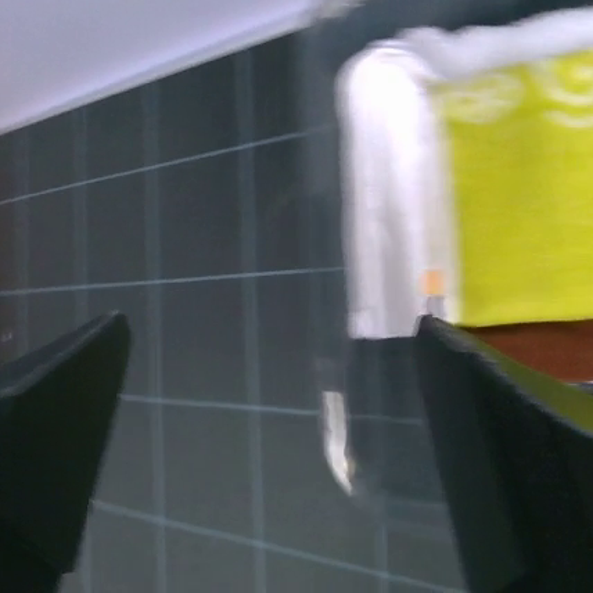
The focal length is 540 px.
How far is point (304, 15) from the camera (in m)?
0.43
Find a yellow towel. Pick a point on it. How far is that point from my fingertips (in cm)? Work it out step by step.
Where the fingertips would meet: pixel (269, 325), depth ≈ 14.9 cm
Yellow towel: pixel (586, 153), depth ≈ 25.6 cm
Forward = object depth − fingertip depth = 25.6 − 14.9 = 10.7 cm
Right of the fingertips ≈ 14.9 cm
Down from the fingertips ≈ -6.9 cm
Total distance = √(forward² + right² + down²) = √(10.7² + 14.9² + (-6.9)²) = 19.6 cm
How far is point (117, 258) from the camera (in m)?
0.53
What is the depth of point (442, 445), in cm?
12.8
